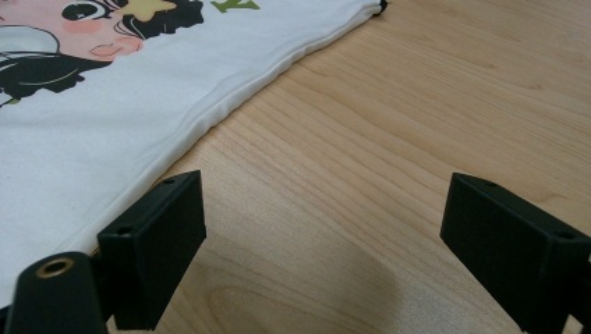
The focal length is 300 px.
Query: Depth estimate for the spot at <357, 56>, please. Measure in cm.
Result: 19.7 cm
Query: Quick one: depth of the spot at <574, 121> in cm?
Result: 18.6 cm
Query: In terms of distance from the camera, by what margin does the spot at <540, 113> exceed the spot at <304, 188> in cm?
Result: 5.7 cm
Query: which one is more distant the spot at <559, 170> or the spot at <499, 249>
Result: The spot at <559, 170>
Query: Range to the spot at <197, 91> in cm?
Result: 15.2 cm
Query: So how far is the spot at <559, 170> from the spot at <304, 188> in cm?
Result: 13.9 cm
